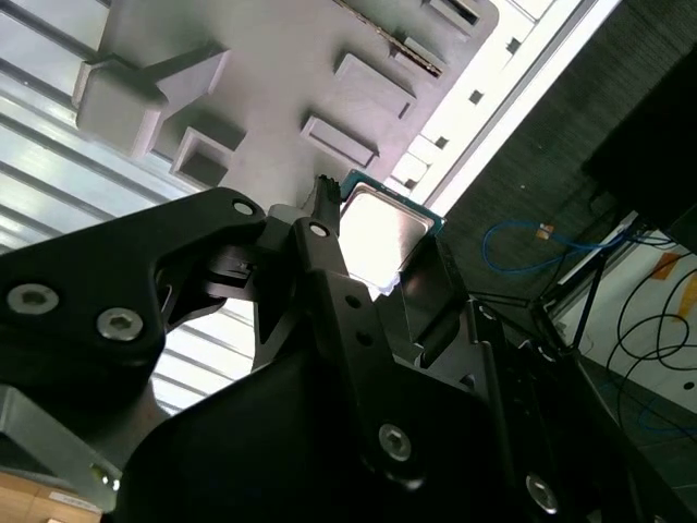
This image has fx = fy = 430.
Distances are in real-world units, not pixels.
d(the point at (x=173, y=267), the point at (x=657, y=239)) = 1.362 m
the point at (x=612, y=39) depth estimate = 1.046 m
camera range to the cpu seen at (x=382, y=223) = 0.148 m
